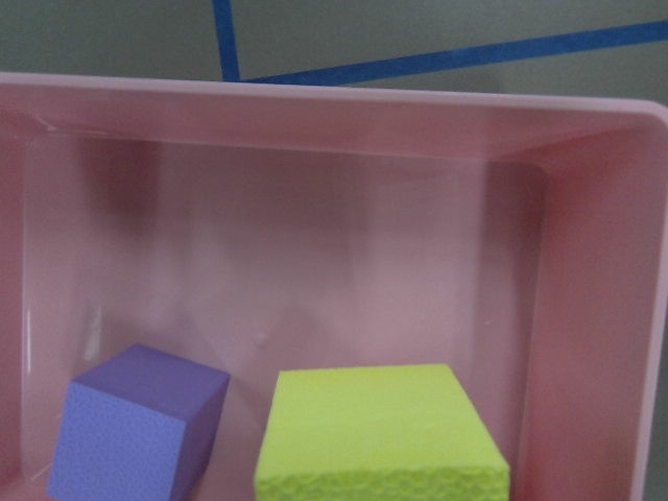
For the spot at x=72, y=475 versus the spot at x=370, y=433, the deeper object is the spot at x=72, y=475.
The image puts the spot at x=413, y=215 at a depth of 265 millimetres.
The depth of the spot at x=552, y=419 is 239 millimetres.
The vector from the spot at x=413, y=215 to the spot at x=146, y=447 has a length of 177 millimetres.
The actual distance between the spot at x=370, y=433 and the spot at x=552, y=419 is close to 144 millimetres.
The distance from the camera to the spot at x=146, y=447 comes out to 226 millimetres.
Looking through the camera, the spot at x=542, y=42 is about 252 millimetres away.
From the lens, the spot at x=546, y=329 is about 254 millimetres away.
